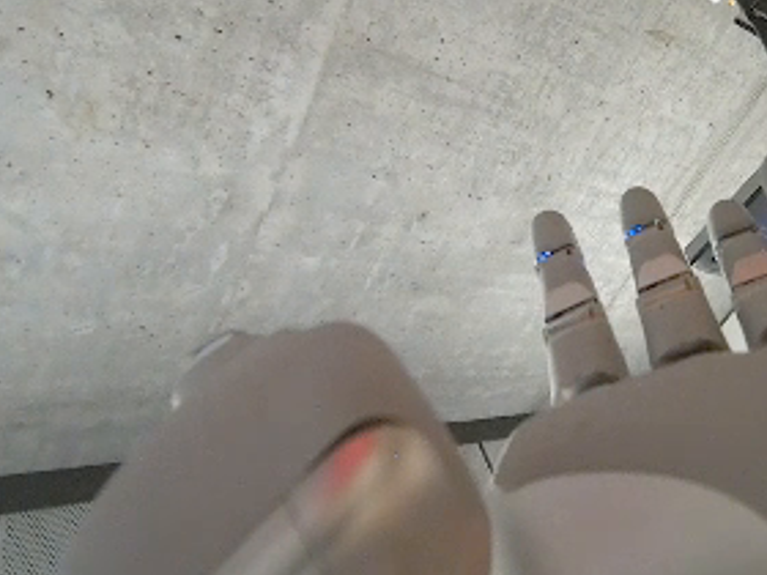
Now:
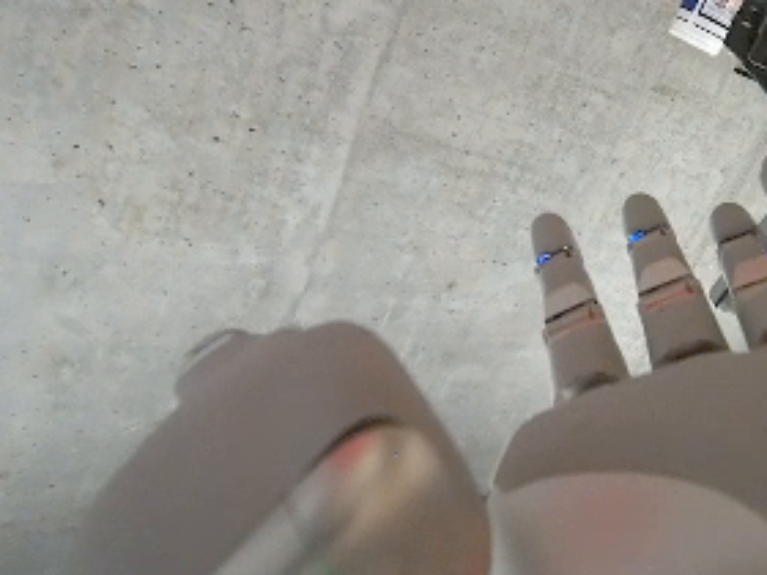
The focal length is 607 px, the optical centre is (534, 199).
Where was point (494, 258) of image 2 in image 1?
[470, 192]
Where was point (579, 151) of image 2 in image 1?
[566, 90]
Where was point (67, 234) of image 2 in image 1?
[11, 123]
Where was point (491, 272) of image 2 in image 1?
[465, 206]
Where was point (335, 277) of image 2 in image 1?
[302, 197]
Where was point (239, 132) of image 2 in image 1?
[204, 32]
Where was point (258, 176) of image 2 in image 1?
[223, 82]
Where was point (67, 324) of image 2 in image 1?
[12, 219]
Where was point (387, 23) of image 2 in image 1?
out of view
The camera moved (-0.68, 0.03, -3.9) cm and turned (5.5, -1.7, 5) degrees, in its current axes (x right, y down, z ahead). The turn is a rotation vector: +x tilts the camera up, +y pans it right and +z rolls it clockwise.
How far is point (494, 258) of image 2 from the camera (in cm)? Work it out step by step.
Same point in image 1: (470, 192)
Lens distortion: small
With the camera's turn undone = (470, 192) rotated by (-5.5, 1.7, -5) degrees = (490, 255)
Parallax in x = 490 − 494 = -4 px, too small to triangulate
Depth ≈ 141.0 cm
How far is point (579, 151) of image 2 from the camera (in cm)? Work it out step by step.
Same point in image 1: (566, 90)
Lens distortion: small, but non-square pixels can throw off triangulation
Depth ≈ 138.7 cm
